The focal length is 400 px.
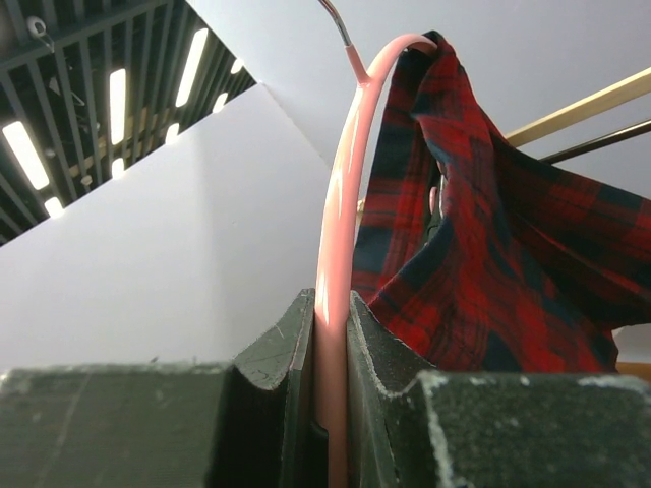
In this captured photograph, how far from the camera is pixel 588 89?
0.555 metres

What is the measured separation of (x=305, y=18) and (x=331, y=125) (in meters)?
0.226

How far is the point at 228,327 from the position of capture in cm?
84.8

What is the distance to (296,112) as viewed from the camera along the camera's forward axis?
969 millimetres

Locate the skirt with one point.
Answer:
[488,264]

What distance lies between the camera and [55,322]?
2.355ft

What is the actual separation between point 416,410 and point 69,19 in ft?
9.320

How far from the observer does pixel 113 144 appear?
3595 millimetres

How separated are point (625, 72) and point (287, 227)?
675mm

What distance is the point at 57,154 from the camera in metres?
3.150

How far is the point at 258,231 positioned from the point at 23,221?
145.31 inches

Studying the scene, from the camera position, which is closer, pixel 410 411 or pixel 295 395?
pixel 410 411

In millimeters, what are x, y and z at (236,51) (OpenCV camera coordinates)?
(-237, -486, 970)

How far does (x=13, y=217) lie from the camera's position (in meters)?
3.377

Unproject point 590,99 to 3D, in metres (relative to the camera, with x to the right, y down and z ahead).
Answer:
(0.189, -0.111, 0.291)

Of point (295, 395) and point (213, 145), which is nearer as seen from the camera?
point (295, 395)

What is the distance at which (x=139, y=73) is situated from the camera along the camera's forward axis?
119.65 inches

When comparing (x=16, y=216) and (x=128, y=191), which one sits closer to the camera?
(x=128, y=191)
